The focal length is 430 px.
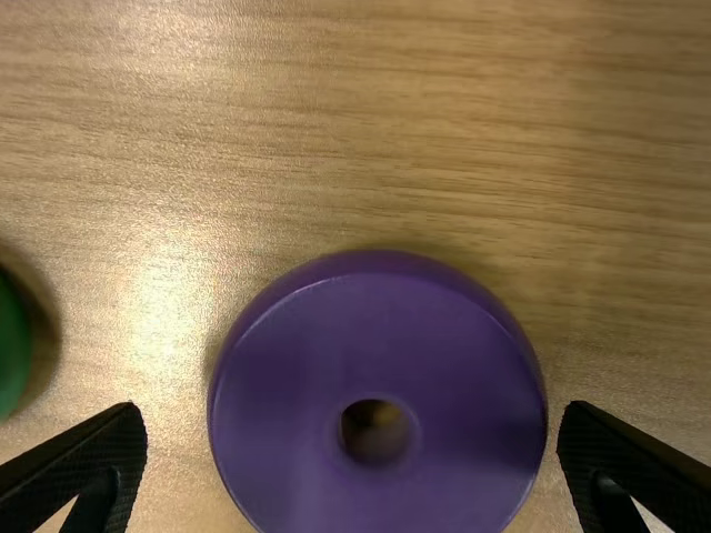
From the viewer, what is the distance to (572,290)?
10.4 centimetres

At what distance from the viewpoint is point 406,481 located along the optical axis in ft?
0.306

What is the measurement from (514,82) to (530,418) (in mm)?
74

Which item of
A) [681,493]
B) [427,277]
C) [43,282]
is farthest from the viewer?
[43,282]

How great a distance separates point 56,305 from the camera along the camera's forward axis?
113mm

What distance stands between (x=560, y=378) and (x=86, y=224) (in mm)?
126

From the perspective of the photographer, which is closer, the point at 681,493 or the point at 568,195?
the point at 681,493

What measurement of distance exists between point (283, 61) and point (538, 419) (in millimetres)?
97

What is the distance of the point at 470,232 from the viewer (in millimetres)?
103

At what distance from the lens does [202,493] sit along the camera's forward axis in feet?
0.391

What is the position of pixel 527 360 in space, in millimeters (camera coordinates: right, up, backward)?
(37, -19, -89)

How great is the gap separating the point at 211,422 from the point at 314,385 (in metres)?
0.025

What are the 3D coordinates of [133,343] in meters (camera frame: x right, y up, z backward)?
(-0.057, -0.020, -0.113)

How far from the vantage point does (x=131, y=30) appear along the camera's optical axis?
100 millimetres

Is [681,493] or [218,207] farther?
[218,207]

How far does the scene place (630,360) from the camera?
0.348ft

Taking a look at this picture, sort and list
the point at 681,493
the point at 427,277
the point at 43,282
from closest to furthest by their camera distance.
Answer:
the point at 681,493 < the point at 427,277 < the point at 43,282

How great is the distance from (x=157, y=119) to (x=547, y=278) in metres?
0.102

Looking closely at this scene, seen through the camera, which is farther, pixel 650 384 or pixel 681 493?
pixel 650 384

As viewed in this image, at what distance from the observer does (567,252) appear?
103mm

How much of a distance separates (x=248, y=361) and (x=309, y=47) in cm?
7.2

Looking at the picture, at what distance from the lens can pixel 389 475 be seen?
0.094 m

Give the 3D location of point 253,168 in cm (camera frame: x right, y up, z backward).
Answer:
(-2.3, 2.4, -10.4)
